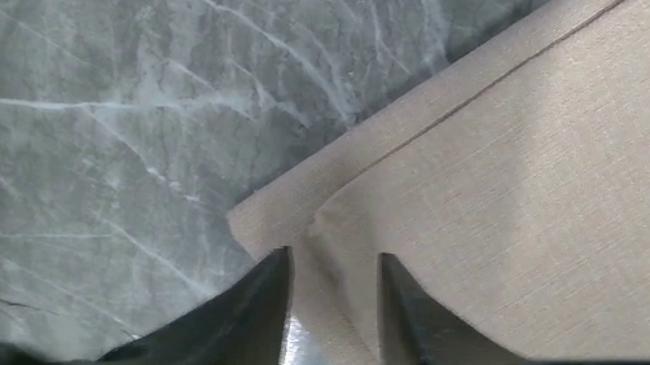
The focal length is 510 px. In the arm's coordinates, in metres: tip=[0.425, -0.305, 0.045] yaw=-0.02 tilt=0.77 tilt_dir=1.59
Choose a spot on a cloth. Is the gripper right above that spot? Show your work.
Cloth: at (570, 185)
Where the gripper would land: (340, 249)
Gap right in the picture ≈ 0.079 m
Gap up in the picture ≈ 0.023 m
Picture right, in the arm's axes = (cos(yaw), sin(yaw)) = (cos(-0.02), sin(-0.02)) = (1.000, -0.020)
Picture up, in the arm's axes = (-sin(yaw), cos(yaw)) = (0.020, 1.000)
Move = gap right · picture right + gap up · picture up = 0.079 · (1.000, -0.020) + 0.023 · (0.020, 1.000) = (0.079, 0.021) m
New position = tip + move = (0.425, -0.305) + (0.079, 0.021) = (0.504, -0.284) m
Distance to move = √(0.079² + 0.021²) = 0.082 m
Lined up (within 0.02 m)? 0.082 ≥ 0.02, so no
